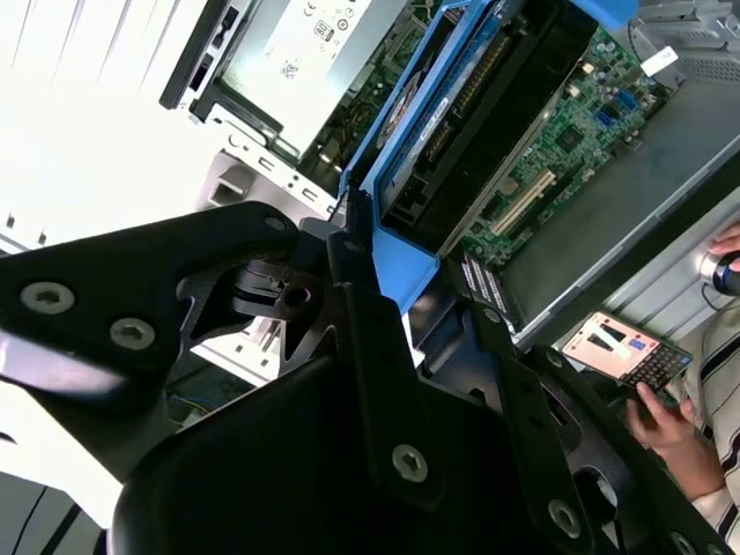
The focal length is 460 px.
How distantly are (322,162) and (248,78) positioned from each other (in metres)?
0.131

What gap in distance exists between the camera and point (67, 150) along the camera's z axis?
19.99 inches

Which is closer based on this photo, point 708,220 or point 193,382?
point 708,220

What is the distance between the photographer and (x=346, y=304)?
0.091m

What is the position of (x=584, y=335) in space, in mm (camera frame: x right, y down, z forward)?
(273, 76, 573)

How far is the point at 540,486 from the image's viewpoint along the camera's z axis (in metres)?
0.076

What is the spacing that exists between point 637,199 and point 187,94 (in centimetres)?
35.4

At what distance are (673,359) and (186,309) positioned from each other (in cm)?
66.4

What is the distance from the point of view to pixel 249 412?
6.9 centimetres

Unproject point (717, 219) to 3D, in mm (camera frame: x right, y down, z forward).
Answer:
(393, -63, 509)

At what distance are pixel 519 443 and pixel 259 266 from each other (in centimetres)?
6.6

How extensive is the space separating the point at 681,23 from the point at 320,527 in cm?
43.8

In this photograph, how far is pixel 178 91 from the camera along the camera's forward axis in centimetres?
30.9

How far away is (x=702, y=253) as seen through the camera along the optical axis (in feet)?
1.726

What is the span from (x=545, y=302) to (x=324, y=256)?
1.040 feet

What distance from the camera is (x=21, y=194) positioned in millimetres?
536

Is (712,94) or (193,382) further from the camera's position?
(193,382)

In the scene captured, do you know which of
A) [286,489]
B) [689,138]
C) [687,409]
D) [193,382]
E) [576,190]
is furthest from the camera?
[193,382]

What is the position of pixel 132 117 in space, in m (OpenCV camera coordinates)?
(-0.253, -0.169, 0.486)

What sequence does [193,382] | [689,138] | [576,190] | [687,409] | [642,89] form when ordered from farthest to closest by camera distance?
[193,382]
[687,409]
[576,190]
[642,89]
[689,138]

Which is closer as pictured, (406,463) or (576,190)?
(406,463)

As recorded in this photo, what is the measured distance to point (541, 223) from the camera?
0.498 metres

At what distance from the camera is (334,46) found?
0.992 ft
